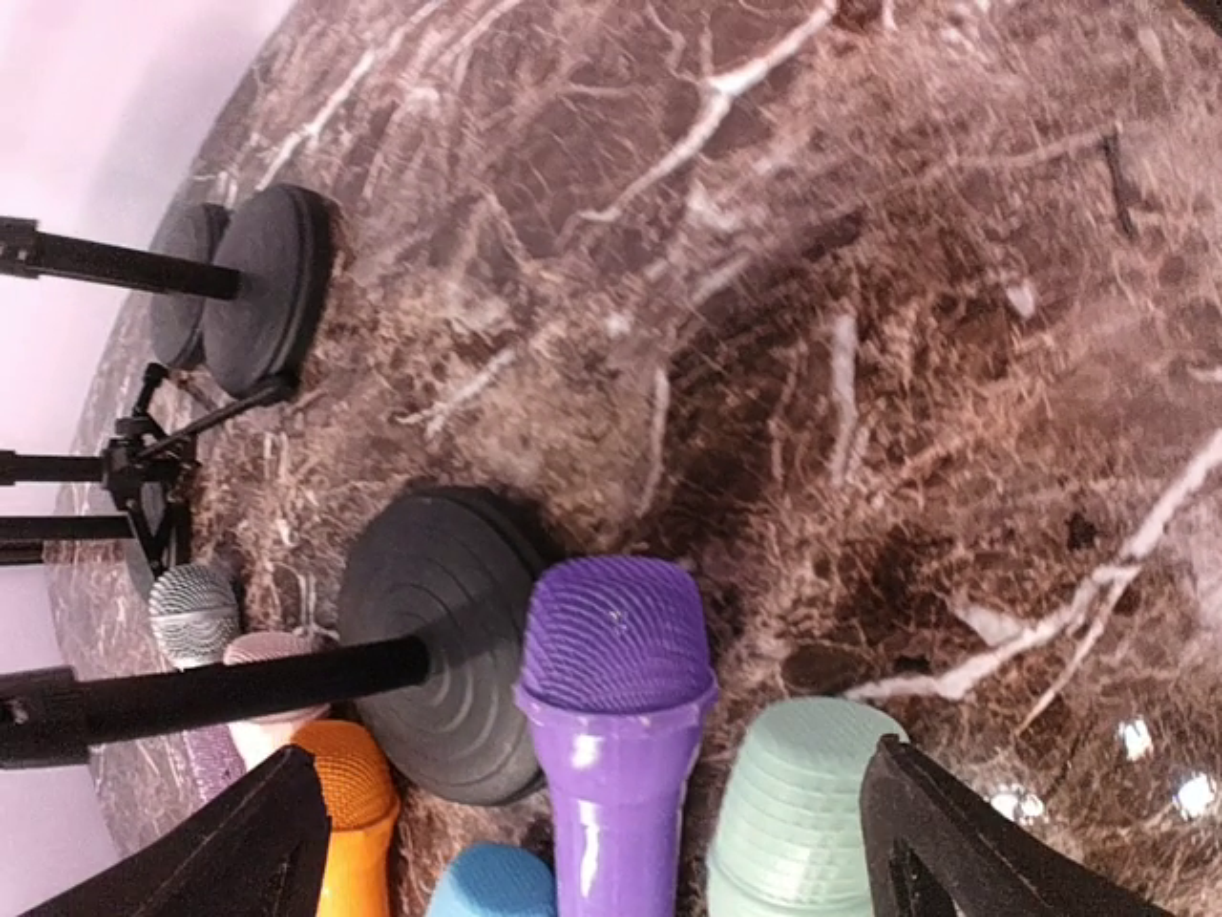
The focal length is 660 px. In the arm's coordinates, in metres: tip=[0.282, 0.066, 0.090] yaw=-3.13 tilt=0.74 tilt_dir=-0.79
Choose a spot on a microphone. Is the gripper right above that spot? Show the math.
Microphone: pixel (617, 688)
Going straight down, the gripper lands at: (762, 674)
Gap right in the image ≈ -0.019 m
Gap up in the image ≈ 0.005 m (as if seen from straight overhead; perspective puts the point's pixel below the landing spot)
Image right, in the arm's axes = (cos(yaw), sin(yaw)) = (cos(-3.13), sin(-3.13)) = (-1.000, -0.012)
Image up, in the arm's axes = (-sin(yaw), cos(yaw)) = (0.012, -1.000)
Move = gap right × image right + gap up × image up = -0.019 × (-1.000, -0.012) + 0.005 × (0.012, -1.000) = (0.019, -0.005) m
Goal = tip + move = (0.282, 0.066) + (0.019, -0.005) = (0.301, 0.061) m
Length of the move = √(0.019² + (-0.005)²) = 0.01965 m
Lined up (within 0.02 m)? 0.01965 < 0.02, so yes
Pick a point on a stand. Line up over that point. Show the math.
Stand: pixel (260, 291)
Going straight down, the gripper lands at: (762, 674)
Gap right in the image ≈ -0.223 m
Gap up in the image ≈ 0.143 m
Image right, in the arm's axes = (cos(yaw), sin(yaw)) = (cos(-3.13), sin(-3.13)) = (-1.000, -0.012)
Image up, in the arm's axes = (-sin(yaw), cos(yaw)) = (0.012, -1.000)
Move = gap right × image right + gap up × image up = -0.223 × (-1.000, -0.012) + 0.143 × (0.012, -1.000) = (0.225, -0.140) m
Goal = tip + move = (0.282, 0.066) + (0.225, -0.140) = (0.507, -0.074) m
Length of the move = √(0.225² + (-0.140)²) = 0.265 m
Lined up to begin with (within 0.02 m)? 0.265 ≥ 0.02, so no
